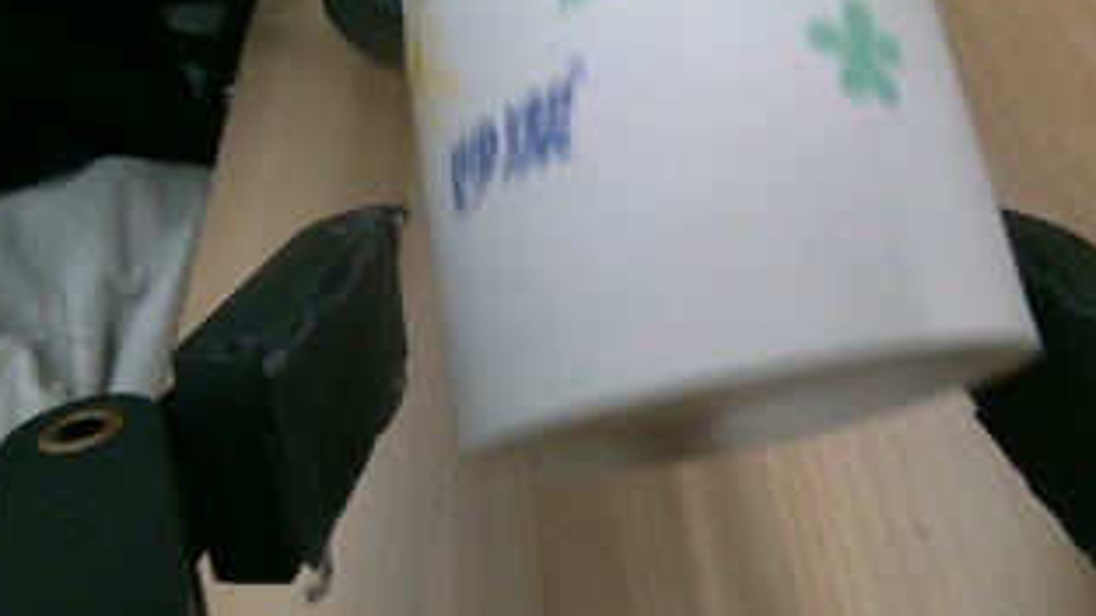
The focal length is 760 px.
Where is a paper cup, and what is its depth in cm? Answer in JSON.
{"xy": [723, 253], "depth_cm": 6.0}
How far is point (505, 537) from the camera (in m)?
0.191
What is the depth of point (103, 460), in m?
0.061
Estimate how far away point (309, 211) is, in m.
0.269
